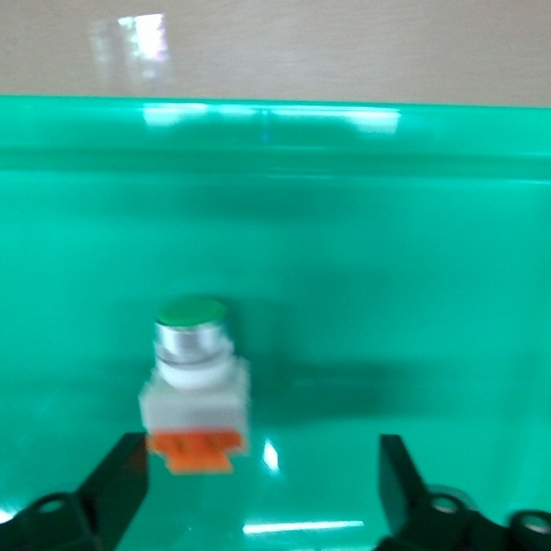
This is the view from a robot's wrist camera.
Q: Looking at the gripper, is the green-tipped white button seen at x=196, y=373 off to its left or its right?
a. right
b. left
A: b.
